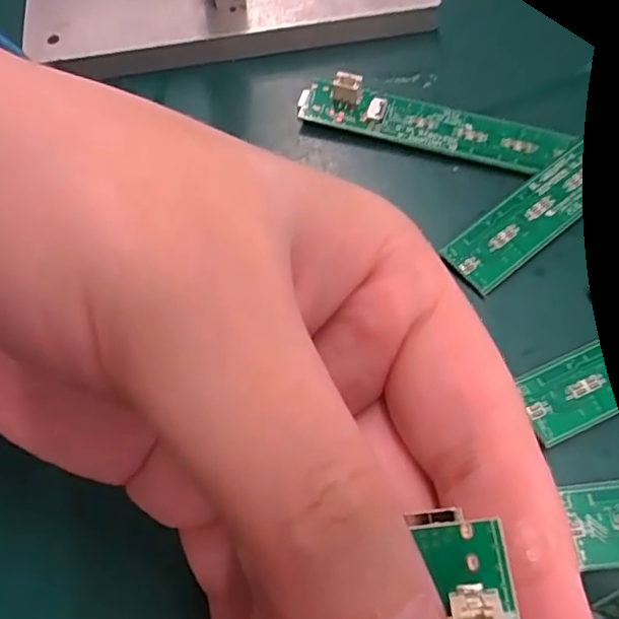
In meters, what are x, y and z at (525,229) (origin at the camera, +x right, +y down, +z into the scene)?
(0.059, -0.022, 0.165)

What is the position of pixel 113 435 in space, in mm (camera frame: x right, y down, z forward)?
(-34, 22, 104)

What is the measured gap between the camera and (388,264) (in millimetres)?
91

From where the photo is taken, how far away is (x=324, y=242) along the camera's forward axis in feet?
0.285

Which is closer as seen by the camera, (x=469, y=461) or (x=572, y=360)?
(x=469, y=461)

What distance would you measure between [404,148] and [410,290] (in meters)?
0.101

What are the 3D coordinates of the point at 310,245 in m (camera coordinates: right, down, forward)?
(0.000, -0.009, 0.086)

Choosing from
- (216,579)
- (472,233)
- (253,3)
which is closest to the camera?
(216,579)

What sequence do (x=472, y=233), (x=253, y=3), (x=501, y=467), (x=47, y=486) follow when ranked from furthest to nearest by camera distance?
(x=253, y=3)
(x=472, y=233)
(x=47, y=486)
(x=501, y=467)

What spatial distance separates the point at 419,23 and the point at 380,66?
0.019 metres

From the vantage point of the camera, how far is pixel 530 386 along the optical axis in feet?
0.479

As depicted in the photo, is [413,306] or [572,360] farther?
[572,360]

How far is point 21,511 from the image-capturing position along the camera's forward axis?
0.475 ft

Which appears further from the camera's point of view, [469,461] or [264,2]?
[264,2]

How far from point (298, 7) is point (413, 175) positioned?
0.072 m

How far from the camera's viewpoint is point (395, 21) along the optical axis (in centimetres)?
19.9

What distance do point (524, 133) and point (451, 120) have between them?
0.072 ft

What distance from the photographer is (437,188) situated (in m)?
0.175

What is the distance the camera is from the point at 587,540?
0.431 feet

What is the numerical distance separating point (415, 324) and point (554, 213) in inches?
3.83

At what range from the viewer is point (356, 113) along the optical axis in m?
0.185

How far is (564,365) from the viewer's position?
0.485ft

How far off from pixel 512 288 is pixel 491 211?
2.3 centimetres
